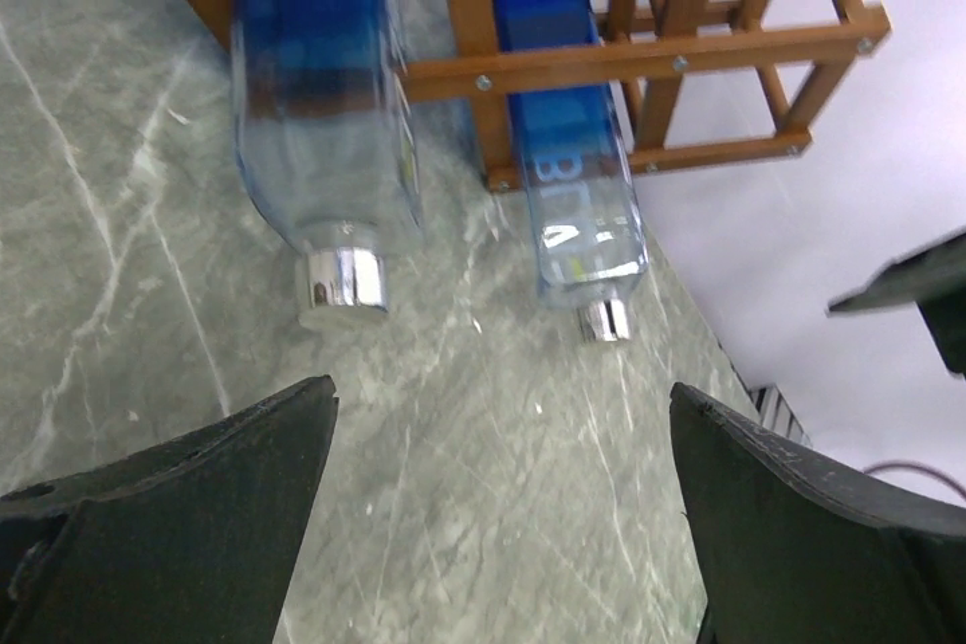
**Question:** For the blue bottle at column 322, row 113, what's the left/right correction for the gripper?
[A] 3 inches to the right
[B] 3 inches to the left
**Answer:** B

**Question:** from the fingertips, is the rack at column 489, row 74 under 10 inches away
[A] No
[B] Yes
**Answer:** B

**Question:** How far in front of the tool tip does the blue bottle at column 322, row 113 sit along the gripper's axis, ignoring sideways offset?
[A] 7 inches
[B] 4 inches
[C] 11 inches
[D] 18 inches
**Answer:** B

